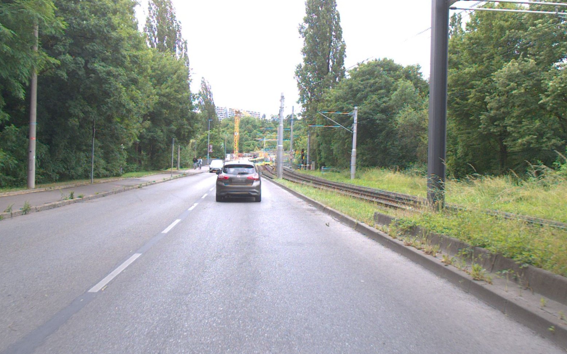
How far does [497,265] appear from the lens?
7.77 meters

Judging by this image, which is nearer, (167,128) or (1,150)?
(1,150)

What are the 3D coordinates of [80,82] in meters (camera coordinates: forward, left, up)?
(29.89, 10.40, 4.61)

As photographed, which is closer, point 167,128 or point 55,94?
point 55,94

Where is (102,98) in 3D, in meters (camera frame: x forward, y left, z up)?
(30.20, 9.35, 3.88)

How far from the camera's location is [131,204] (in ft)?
70.9

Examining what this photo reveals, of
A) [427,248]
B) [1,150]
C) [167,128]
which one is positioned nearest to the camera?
[427,248]

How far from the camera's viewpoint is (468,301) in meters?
6.87

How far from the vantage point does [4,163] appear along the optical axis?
76.4 ft

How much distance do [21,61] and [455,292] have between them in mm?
14277

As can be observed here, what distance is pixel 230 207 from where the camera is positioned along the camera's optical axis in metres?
20.6

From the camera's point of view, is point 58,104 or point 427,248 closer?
point 427,248

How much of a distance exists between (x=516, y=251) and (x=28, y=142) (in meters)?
22.2

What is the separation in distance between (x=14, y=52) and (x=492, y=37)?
1259 inches

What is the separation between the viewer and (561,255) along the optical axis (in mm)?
6888

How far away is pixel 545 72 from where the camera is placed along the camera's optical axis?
3857cm

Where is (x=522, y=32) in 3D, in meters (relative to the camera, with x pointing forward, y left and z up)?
(39.57, -15.93, 9.17)

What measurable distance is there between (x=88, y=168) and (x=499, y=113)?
24.9 meters

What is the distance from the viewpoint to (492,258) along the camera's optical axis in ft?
26.2

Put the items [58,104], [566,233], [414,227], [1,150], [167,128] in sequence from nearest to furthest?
[566,233], [414,227], [1,150], [58,104], [167,128]

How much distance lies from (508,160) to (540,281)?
3889 cm

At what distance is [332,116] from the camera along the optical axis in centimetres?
6621

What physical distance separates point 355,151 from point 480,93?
34.4m
